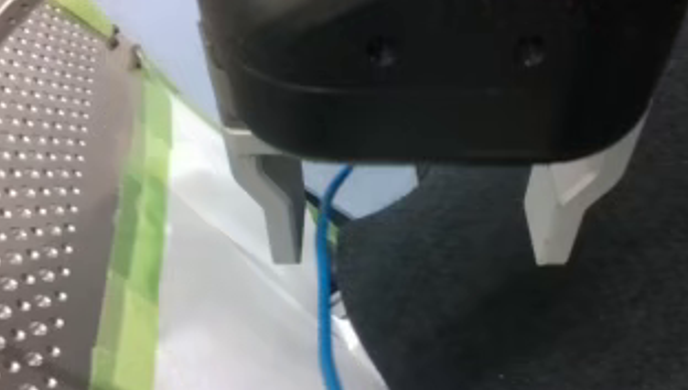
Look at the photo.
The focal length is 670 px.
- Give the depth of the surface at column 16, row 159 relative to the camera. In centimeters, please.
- Roughly 42.4 centimeters.
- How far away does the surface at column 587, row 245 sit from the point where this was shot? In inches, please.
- Roughly 26.4 inches.
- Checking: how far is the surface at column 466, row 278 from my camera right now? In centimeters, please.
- Roughly 72.3 centimeters.
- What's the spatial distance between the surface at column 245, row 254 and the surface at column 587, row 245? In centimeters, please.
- Roughly 34.1 centimeters.
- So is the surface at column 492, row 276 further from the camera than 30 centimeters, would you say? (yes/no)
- Yes.
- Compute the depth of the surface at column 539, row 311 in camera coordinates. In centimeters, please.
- Roughly 67.4 centimeters.
